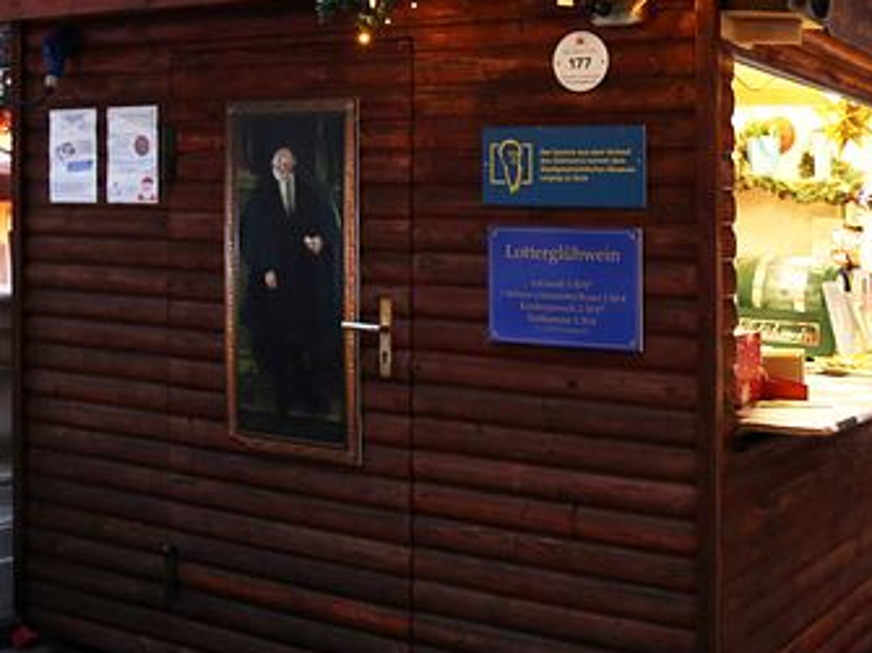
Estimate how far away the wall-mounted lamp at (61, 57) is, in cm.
523.0
